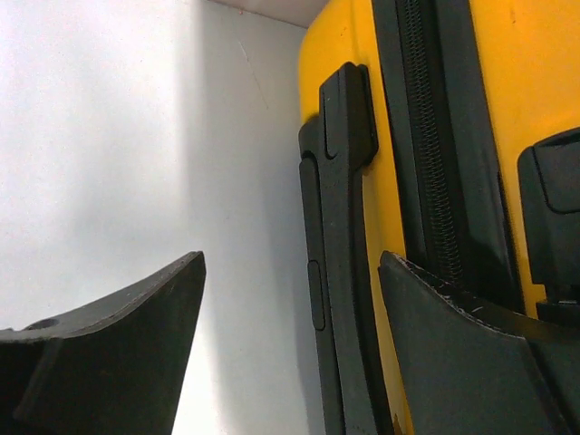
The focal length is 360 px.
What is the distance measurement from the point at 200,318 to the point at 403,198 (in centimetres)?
13.2

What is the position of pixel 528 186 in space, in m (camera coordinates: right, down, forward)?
(0.065, -0.007, 0.098)

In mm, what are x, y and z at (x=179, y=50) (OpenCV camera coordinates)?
(-72, -103, 228)

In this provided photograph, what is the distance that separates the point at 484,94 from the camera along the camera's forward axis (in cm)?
12.1

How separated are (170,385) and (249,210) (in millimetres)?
131

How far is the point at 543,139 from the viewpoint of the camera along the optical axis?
3.77 inches

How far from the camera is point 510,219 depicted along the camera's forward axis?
0.111m

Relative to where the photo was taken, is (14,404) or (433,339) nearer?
(14,404)

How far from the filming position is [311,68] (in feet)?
0.728

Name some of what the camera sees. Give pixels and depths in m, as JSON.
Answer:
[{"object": "black zipper", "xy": [426, 135], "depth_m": 0.132}, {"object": "black side handle", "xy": [341, 227], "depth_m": 0.153}]

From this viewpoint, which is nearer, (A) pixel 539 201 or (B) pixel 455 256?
(A) pixel 539 201

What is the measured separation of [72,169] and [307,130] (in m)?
0.131

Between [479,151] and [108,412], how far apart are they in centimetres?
12.8

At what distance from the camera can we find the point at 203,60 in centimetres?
23.4

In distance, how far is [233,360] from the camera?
0.208 meters

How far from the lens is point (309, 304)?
0.235 m

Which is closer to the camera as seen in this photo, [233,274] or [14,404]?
[14,404]

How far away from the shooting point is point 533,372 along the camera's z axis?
55mm
